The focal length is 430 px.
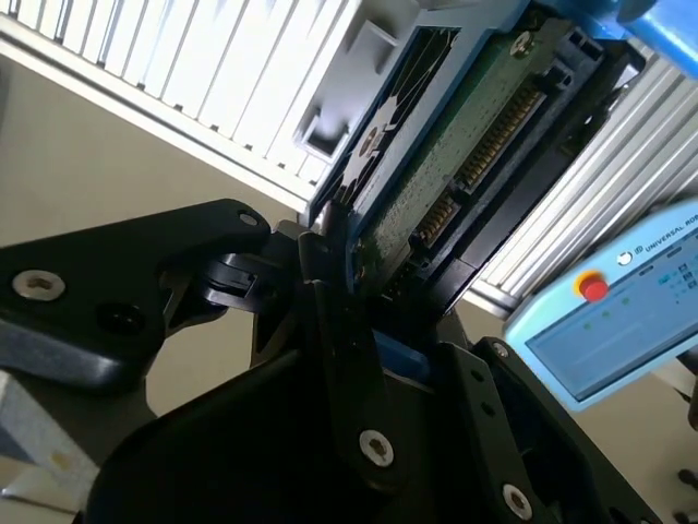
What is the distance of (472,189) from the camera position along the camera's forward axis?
106mm

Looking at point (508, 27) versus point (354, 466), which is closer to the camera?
point (354, 466)

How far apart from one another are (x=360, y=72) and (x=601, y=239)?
355 millimetres

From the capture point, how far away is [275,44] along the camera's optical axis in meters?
0.429

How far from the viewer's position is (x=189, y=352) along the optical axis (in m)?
1.606

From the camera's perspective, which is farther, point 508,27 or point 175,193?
point 175,193

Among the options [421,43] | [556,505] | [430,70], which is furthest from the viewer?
[421,43]

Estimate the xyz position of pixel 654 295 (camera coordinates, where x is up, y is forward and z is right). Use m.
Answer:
(-0.044, 0.539, 0.388)

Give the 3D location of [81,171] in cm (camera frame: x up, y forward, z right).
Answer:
(26.9, 130.6, -81.2)

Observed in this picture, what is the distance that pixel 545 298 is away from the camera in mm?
529

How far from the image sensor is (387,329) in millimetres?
118

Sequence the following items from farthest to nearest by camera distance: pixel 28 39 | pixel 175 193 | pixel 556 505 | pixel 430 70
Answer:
pixel 175 193 → pixel 28 39 → pixel 430 70 → pixel 556 505

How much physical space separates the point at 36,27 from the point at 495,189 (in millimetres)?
507

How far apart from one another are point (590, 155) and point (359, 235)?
1.466 feet

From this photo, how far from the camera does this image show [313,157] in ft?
1.583

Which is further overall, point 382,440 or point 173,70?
point 173,70

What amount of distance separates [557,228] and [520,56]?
47.4 cm

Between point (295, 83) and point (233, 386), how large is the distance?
0.426 meters

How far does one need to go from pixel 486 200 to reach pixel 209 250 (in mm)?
67

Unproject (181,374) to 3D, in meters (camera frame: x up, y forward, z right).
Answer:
(-0.444, 1.665, -0.641)

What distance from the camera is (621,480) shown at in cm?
8.9

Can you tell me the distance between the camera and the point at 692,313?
55.8 cm

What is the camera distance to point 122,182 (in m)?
1.322
